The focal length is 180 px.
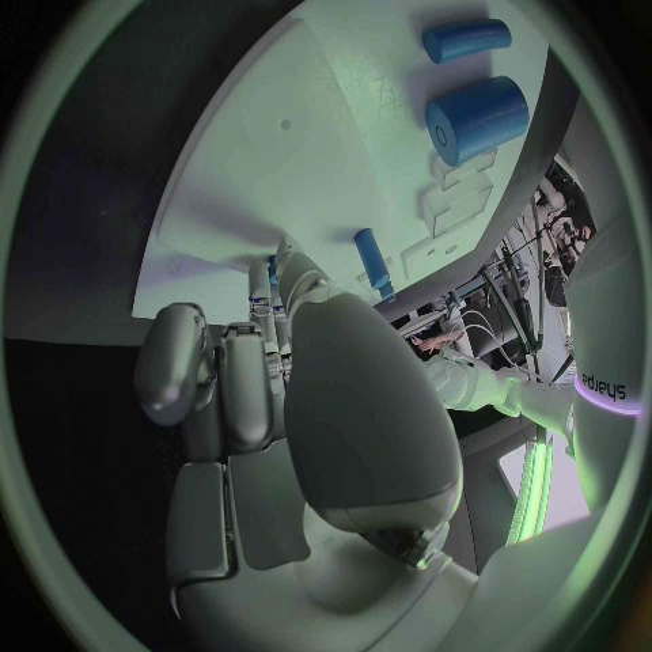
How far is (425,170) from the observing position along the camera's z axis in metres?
0.106

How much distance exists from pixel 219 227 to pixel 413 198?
5.99 inches

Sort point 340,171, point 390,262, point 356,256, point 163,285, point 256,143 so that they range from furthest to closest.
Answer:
1. point 390,262
2. point 356,256
3. point 163,285
4. point 340,171
5. point 256,143

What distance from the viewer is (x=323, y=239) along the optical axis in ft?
0.450

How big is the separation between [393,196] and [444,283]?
0.485m

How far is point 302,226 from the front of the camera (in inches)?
4.64

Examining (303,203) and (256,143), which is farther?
(303,203)

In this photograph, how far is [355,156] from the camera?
86 mm

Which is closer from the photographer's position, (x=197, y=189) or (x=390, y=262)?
(x=197, y=189)

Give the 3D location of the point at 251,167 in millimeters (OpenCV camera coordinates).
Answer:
(-34, -62, 73)

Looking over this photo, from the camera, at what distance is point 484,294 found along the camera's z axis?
1.207 m

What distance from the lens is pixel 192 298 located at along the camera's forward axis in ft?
0.500

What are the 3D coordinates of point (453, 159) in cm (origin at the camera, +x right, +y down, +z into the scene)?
(7.2, -7.3, 6.8)

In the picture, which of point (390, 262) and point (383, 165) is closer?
point (383, 165)

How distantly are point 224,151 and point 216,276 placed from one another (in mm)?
102

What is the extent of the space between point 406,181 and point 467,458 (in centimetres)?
343.8

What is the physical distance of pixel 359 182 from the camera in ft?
0.335

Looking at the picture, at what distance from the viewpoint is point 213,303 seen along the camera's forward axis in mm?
177

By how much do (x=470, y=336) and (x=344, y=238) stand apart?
156.9cm

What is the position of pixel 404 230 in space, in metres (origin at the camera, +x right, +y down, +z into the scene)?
(0.088, -0.081, 0.173)

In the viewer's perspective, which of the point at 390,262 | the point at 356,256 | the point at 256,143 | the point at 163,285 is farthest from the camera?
the point at 390,262

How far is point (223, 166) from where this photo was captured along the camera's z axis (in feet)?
0.214

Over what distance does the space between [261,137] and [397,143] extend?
0.079 meters
